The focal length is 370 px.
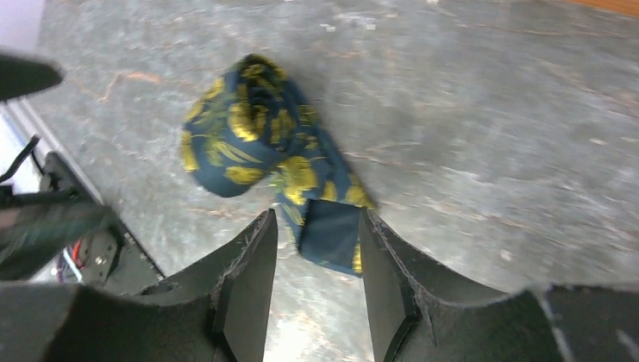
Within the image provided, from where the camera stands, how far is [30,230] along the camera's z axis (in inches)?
5.89

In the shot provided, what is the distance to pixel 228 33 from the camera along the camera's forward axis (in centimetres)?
31.8

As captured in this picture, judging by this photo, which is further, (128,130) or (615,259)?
(128,130)

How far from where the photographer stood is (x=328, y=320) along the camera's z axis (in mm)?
277

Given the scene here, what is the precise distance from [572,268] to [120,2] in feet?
1.567

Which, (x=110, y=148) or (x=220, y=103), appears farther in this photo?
(x=110, y=148)

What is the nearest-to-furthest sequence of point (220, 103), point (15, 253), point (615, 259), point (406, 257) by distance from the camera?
1. point (406, 257)
2. point (15, 253)
3. point (615, 259)
4. point (220, 103)

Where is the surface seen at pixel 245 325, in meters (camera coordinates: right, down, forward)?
(-0.017, 0.034, 0.087)

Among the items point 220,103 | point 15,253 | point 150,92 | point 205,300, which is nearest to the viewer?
point 205,300

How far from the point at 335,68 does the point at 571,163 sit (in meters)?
0.156

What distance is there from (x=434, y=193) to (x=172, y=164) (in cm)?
26.0

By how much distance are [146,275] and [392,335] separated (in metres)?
0.387

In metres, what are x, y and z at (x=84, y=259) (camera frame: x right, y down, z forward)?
(-0.288, 0.097, 0.457)

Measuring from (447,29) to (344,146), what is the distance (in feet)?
0.321

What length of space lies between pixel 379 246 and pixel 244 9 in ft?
0.886

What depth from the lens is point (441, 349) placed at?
55 millimetres

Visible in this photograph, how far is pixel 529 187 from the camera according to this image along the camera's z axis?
0.657ft

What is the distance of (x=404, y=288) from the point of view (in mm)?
75

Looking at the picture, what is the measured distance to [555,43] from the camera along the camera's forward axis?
190 mm

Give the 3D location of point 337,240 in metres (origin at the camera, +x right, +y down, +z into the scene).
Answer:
(0.013, 0.041, 0.262)

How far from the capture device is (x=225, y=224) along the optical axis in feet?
1.088

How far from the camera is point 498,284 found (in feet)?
0.693

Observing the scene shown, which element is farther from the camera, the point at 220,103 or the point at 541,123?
the point at 220,103
